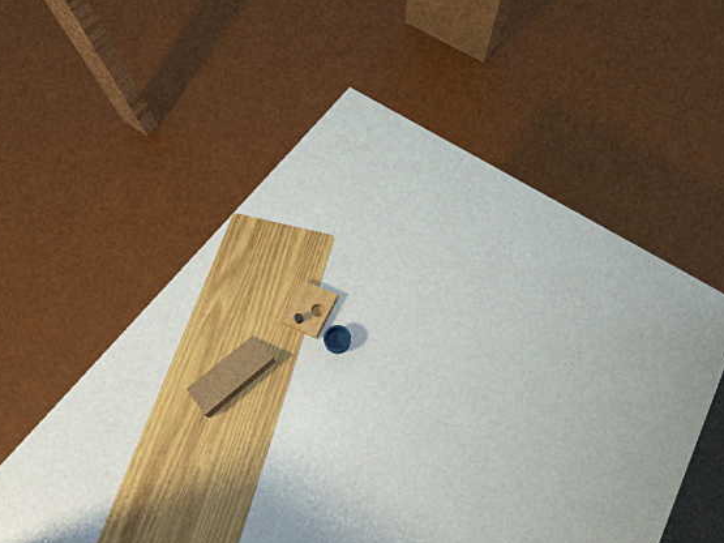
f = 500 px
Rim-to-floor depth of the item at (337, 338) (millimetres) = 19mm
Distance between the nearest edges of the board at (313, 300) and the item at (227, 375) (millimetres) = 50mm
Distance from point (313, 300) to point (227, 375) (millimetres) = 188mm
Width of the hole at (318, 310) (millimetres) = 25mm
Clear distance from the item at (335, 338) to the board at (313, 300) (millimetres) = 12mm
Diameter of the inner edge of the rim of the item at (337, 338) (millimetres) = 40mm
